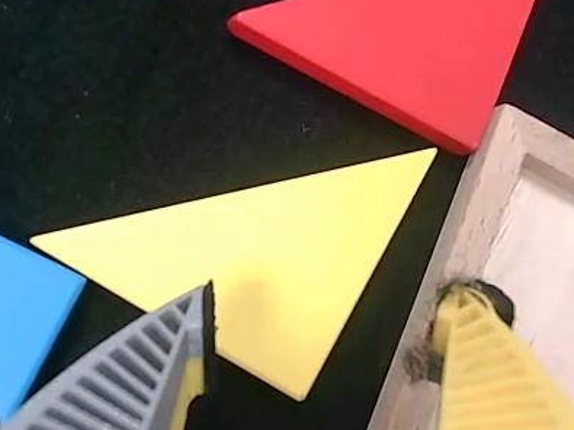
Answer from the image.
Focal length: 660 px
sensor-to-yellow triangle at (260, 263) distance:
15 centimeters.
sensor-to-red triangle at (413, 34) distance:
16 centimeters.
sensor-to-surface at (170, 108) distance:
15 centimeters.
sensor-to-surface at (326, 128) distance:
16 centimeters.
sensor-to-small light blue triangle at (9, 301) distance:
13 centimeters.
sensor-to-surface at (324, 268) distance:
15 centimeters.
